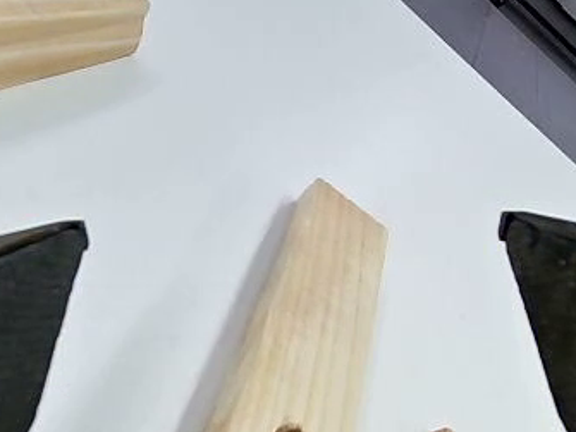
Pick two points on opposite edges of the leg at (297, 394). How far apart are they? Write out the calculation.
Physical size ≈ 4.6 cm
Edges: (214, 356), (358, 422)
Size in the image = √((358 - 214)² + (422 - 356)²) = 158 px
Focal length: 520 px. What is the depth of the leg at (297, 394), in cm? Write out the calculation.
Depth = focal length · physical size / size in the image = 520 · 4.6 / 158 = 15.1 cm
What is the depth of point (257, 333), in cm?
14.6
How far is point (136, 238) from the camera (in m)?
0.165
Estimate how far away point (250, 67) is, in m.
0.249
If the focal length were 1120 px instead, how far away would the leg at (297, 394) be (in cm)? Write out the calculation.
Depth = focal length · physical size / size in the image = 1120 · 4.6 / 158 = 32.6 cm
